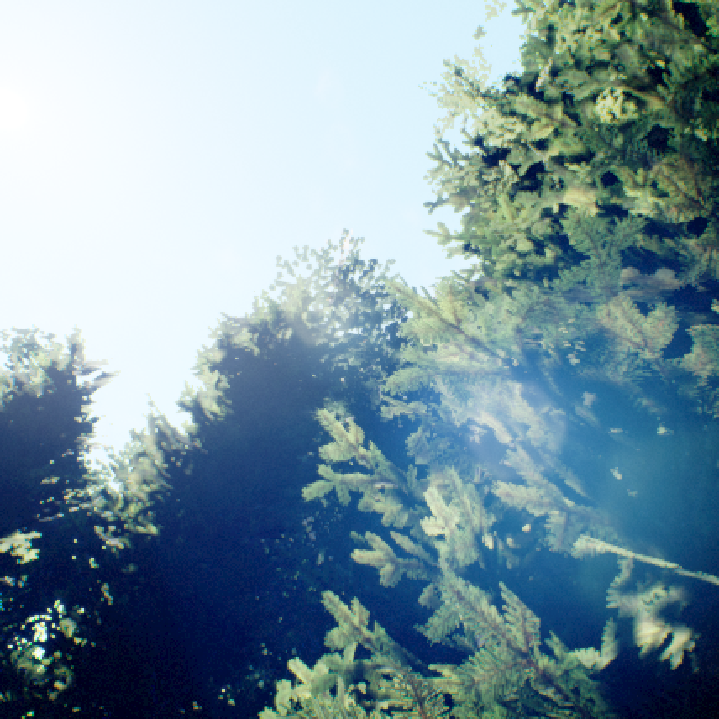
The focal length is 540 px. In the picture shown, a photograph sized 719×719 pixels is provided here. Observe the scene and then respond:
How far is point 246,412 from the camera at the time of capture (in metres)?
13.8

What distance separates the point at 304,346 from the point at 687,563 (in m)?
12.9

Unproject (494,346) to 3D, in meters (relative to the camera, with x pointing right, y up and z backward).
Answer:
(1.17, 0.11, -4.53)

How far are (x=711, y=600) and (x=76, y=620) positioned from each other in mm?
11702

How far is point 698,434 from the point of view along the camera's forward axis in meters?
4.16

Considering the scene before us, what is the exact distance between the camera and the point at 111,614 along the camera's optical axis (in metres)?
10.7

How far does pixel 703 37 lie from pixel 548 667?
8.42 metres

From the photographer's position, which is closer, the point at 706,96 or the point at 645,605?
the point at 645,605

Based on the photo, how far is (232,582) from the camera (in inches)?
414

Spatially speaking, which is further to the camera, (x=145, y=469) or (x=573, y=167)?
(x=145, y=469)

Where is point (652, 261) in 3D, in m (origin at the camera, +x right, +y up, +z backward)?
(3.87, 1.30, -6.76)

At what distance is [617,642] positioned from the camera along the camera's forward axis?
319cm

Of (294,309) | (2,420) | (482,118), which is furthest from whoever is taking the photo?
(294,309)

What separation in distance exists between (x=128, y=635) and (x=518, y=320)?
1047cm

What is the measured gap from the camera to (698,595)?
3.33 meters

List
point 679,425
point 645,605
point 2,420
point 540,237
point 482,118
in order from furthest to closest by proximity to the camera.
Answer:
1. point 2,420
2. point 482,118
3. point 540,237
4. point 679,425
5. point 645,605

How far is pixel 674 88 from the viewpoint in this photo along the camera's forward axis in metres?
4.09

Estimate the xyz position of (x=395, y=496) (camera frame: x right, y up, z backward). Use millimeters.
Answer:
(428, -1546, -6060)

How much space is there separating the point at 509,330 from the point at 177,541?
8426mm

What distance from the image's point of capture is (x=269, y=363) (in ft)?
47.8

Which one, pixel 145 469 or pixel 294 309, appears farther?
pixel 294 309

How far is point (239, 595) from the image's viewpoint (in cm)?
1114

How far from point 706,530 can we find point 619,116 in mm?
5922
